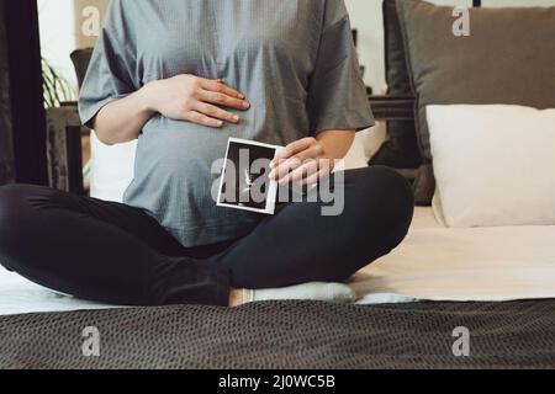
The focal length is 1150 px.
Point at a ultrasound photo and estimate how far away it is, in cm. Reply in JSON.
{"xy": [248, 177], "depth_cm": 179.6}
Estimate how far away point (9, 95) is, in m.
2.58
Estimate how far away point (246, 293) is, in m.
1.78
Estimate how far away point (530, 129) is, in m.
2.25
